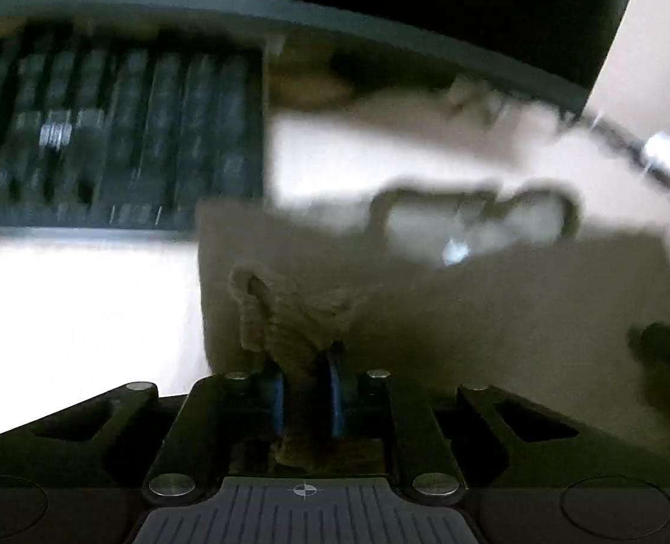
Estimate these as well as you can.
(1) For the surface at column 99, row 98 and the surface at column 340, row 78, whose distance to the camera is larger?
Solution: The surface at column 340, row 78.
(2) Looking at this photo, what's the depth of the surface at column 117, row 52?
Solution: ~8.0 in.
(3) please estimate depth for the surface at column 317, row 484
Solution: ~2.5 in.
